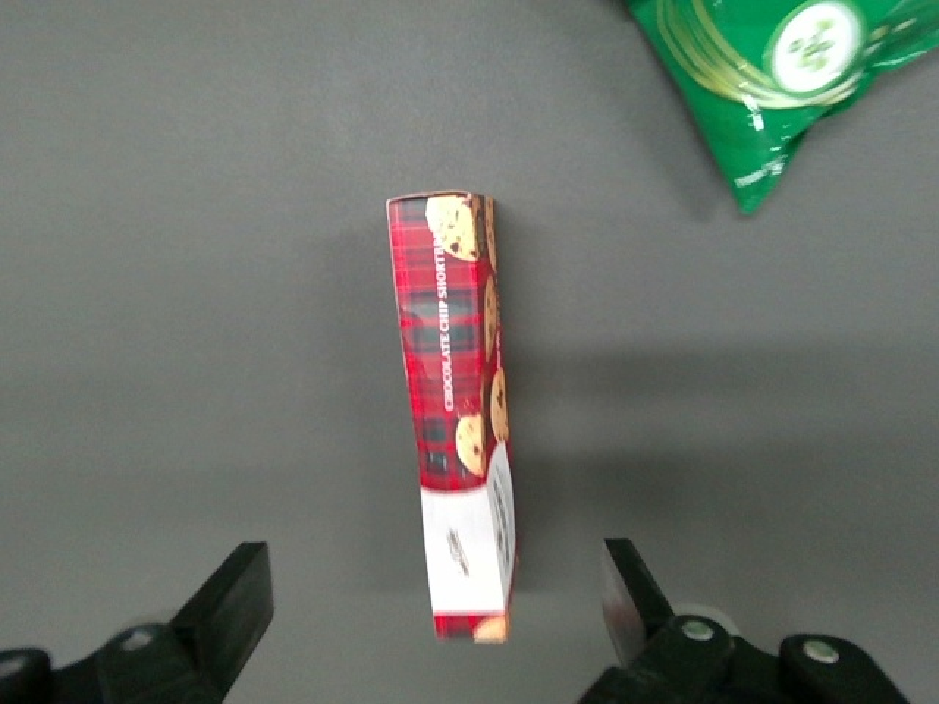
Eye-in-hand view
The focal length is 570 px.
**Question:** Sideways move to line up with the bag located at (763, 66), please.
1: 15 cm right
2: 15 cm left
**Answer:** 1: 15 cm right

**Question:** Robot, how far forward along the gripper's axis is the red cookie box located at (458, 427) from your fingertips?
1: 12 cm
2: 26 cm
3: 2 cm
4: 5 cm
**Answer:** 1: 12 cm

**Question:** Forward gap along the approach axis between gripper tips and the bag located at (763, 66)?
1: 13 cm
2: 28 cm
**Answer:** 1: 13 cm

